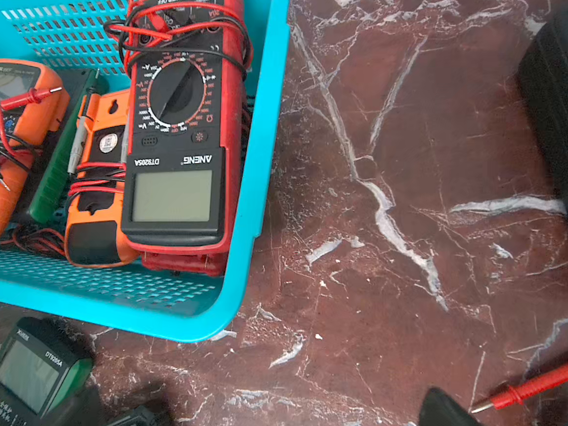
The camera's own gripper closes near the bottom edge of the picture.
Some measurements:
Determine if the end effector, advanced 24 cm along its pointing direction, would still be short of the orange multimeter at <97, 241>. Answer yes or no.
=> no
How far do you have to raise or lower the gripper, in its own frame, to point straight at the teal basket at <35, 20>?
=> up: 104 mm
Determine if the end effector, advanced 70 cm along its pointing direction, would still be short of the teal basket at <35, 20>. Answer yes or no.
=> no
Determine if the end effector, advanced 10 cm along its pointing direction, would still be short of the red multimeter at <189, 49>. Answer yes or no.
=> yes
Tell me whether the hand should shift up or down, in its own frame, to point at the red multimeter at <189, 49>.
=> up
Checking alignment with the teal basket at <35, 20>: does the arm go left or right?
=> left
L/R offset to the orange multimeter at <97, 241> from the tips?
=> left: 140 mm
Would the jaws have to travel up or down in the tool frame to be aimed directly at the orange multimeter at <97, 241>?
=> down
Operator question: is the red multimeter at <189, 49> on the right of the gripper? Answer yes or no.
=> no
